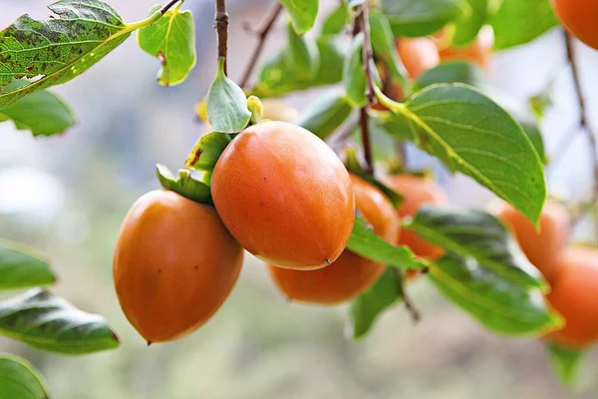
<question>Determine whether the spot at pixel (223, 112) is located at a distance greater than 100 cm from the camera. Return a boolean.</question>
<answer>false</answer>
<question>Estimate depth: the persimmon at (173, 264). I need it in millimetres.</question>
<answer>501</answer>
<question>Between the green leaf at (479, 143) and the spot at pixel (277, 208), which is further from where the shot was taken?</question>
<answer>green leaf at (479, 143)</answer>
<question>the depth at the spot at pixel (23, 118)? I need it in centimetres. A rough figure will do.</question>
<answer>59</answer>
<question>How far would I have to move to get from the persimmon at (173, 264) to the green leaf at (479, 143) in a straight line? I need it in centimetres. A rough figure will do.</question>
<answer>17</answer>
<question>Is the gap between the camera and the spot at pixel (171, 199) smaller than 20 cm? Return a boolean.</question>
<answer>false</answer>
